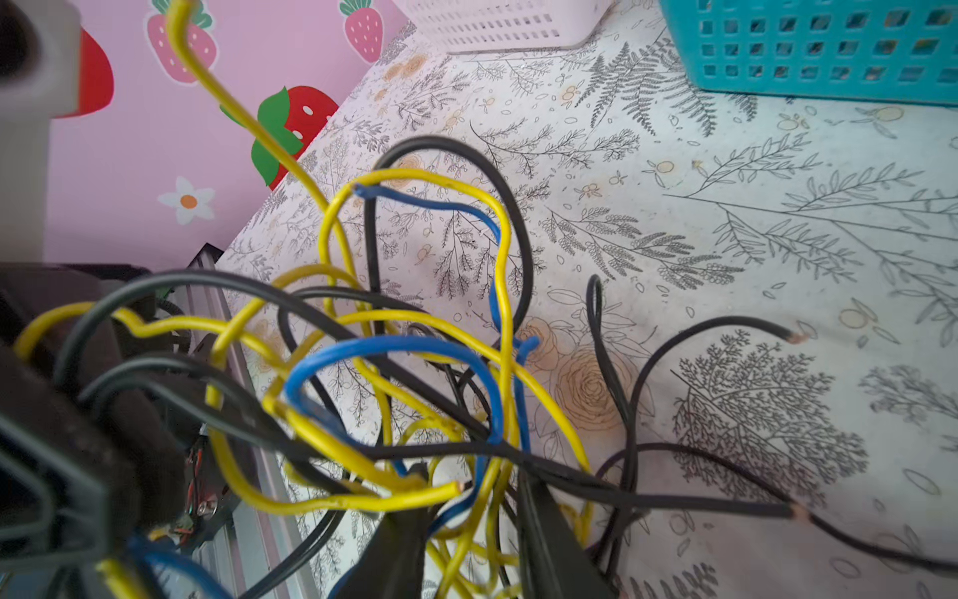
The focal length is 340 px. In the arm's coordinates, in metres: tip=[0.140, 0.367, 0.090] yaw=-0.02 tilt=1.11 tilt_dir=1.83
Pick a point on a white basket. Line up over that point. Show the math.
White basket: pixel (467, 26)
Spot straight below the gripper: (472, 483)
Error right in the image: about -0.017 m
Error up in the image: about 0.355 m
Image right, in the arm's axes = (cos(yaw), sin(yaw)) = (cos(-0.02), sin(-0.02)) = (1.000, -0.020)
Image up, in the arm's axes = (-sin(yaw), cos(yaw)) = (0.020, 1.000)
Move = error right * image right + error up * image up = -0.017 * (1.000, -0.020) + 0.355 * (0.020, 1.000) = (-0.010, 0.355) m
Goal = tip + move = (0.140, 0.367) + (-0.010, 0.355) = (0.130, 0.722) m
Distance to move = sqrt((-0.010)^2 + 0.355^2) = 0.355 m
Lined up already (within 0.02 m)? 0.355 >= 0.02, so no
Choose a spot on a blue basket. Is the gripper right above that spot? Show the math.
Blue basket: pixel (830, 48)
Spot straight below the gripper: (472, 483)
Error right in the image: about 0.153 m
Error up in the image: about 0.146 m
Image right, in the arm's axes = (cos(yaw), sin(yaw)) = (cos(-0.02), sin(-0.02)) = (1.000, -0.020)
Image up, in the arm's axes = (-sin(yaw), cos(yaw)) = (0.020, 1.000)
Move = error right * image right + error up * image up = 0.153 * (1.000, -0.020) + 0.146 * (0.020, 1.000) = (0.156, 0.143) m
Goal = tip + move = (0.140, 0.367) + (0.156, 0.143) = (0.296, 0.510) m
Distance to move = sqrt(0.156^2 + 0.143^2) = 0.212 m
Lined up (within 0.02 m)? 0.212 >= 0.02, so no
